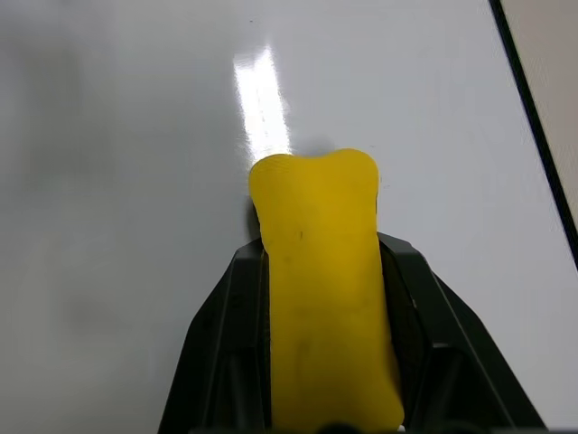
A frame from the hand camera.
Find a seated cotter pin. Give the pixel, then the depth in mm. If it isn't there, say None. None
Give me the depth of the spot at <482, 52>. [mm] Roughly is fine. 131 millimeters
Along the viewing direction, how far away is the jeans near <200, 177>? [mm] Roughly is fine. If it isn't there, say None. None
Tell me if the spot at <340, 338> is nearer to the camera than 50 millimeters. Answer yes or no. no
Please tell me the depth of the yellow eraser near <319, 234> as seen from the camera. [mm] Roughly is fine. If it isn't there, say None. 85 millimeters
